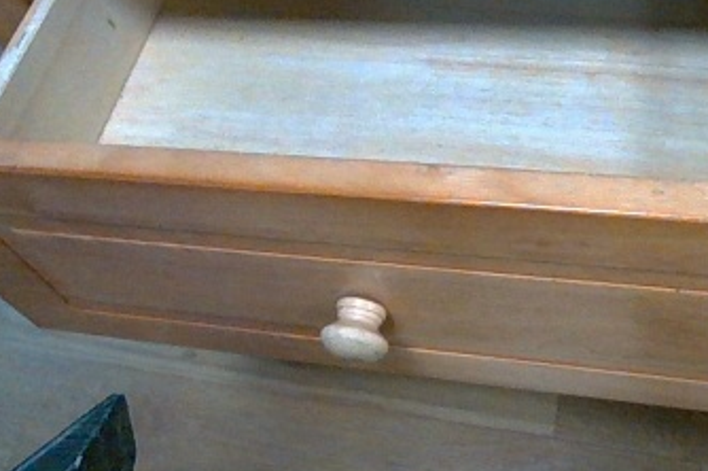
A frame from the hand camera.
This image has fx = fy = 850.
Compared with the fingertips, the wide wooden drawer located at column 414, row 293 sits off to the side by 1 mm left.
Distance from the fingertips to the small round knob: 199 mm.
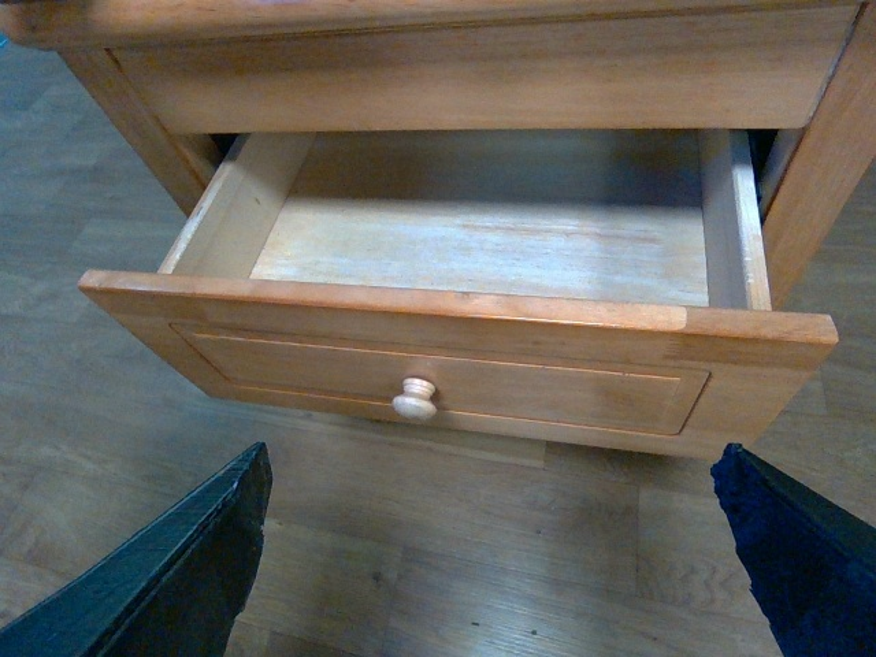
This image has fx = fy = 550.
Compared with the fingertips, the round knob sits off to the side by 22 mm left.
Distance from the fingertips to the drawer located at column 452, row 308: 148 mm.
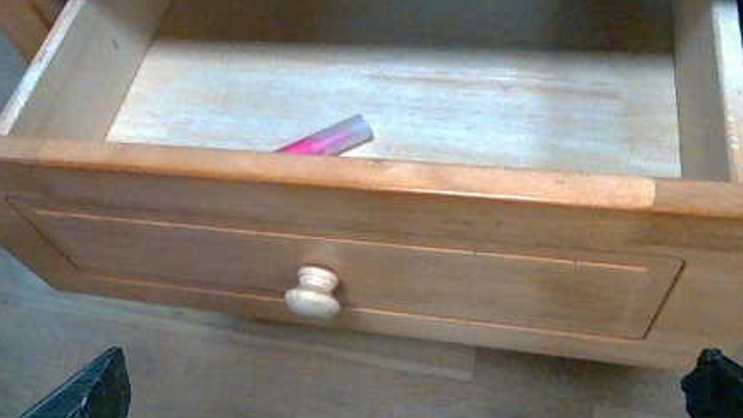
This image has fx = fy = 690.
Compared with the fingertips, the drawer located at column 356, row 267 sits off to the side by 1 mm left.
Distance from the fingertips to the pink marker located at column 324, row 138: 290 mm.
